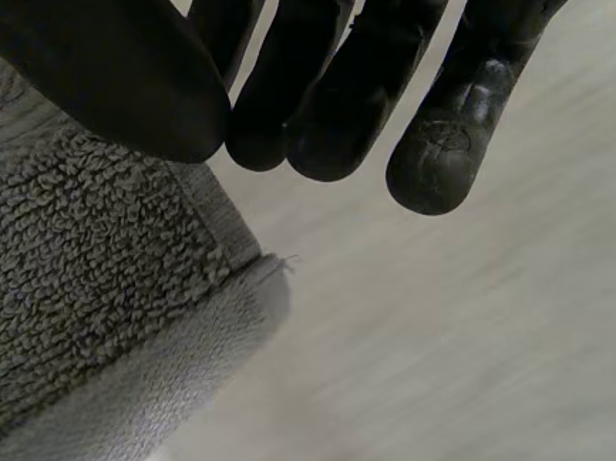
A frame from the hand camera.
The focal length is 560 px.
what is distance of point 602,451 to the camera Estimated at 483 millimetres.
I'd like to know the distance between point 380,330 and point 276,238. The distance is about 125 millimetres.
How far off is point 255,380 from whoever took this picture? I'd estimate 523 millimetres.
